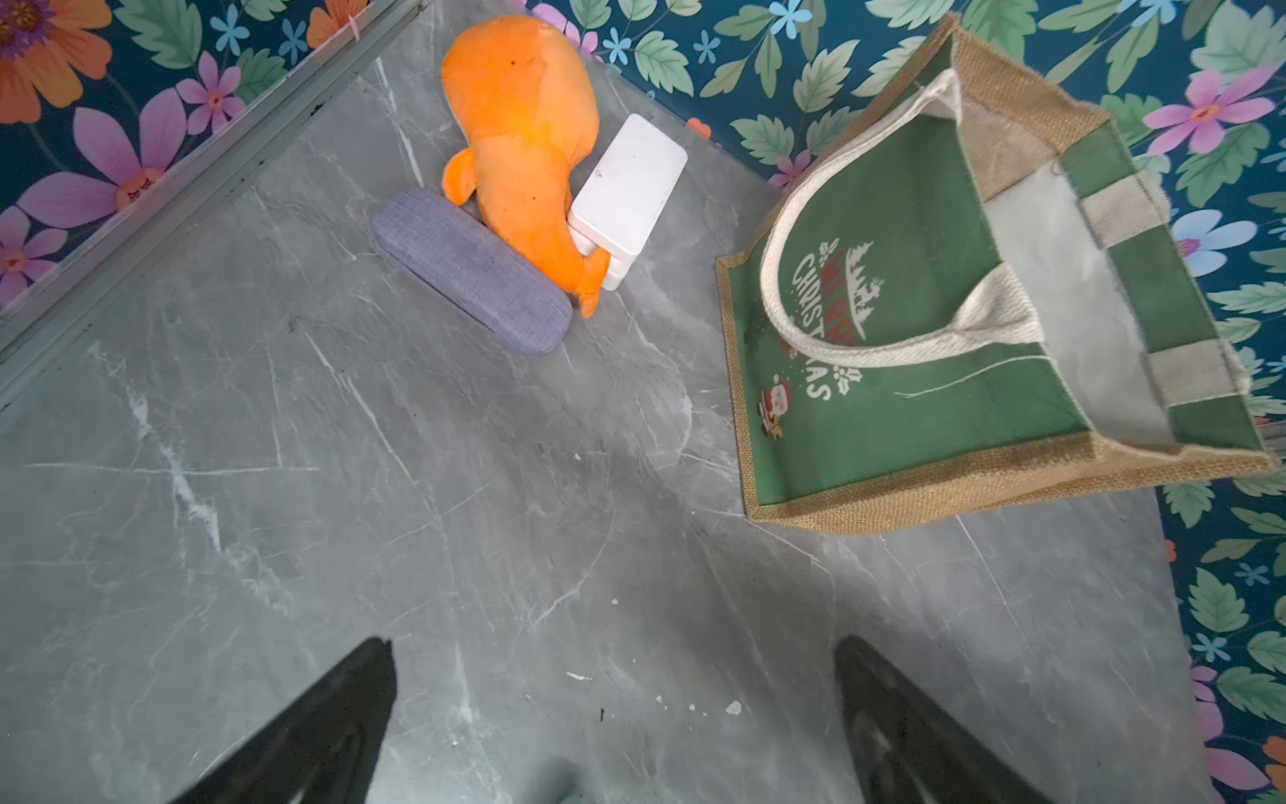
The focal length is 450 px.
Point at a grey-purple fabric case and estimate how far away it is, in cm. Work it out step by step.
Pixel: (471, 272)
Endpoints: (449, 299), (498, 237)
Apparent span = sqrt((498 - 449)^2 + (299 - 237)^2) = 79 px
Real span ≈ 5.9 cm
Distance from the camera = focal length * real span / apparent span = 450 * 5.9 / 79 = 33.6 cm
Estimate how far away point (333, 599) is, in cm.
27.3
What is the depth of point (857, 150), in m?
0.277
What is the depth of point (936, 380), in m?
0.249
